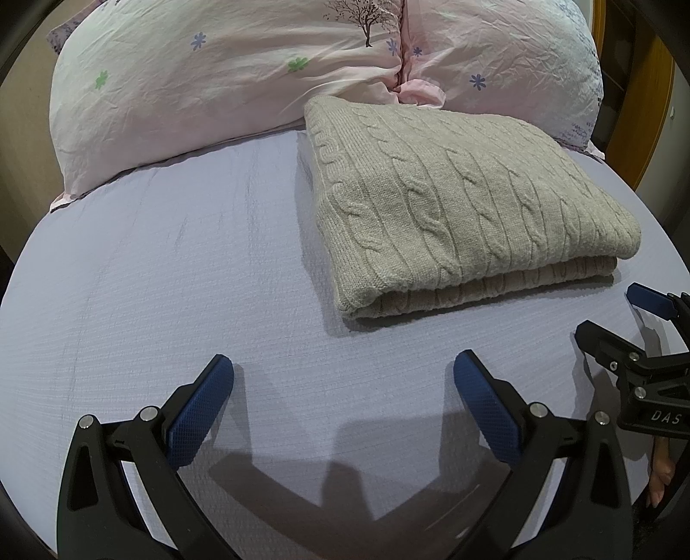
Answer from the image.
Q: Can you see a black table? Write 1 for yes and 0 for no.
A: 0
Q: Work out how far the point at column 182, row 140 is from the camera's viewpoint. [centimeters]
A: 22.4
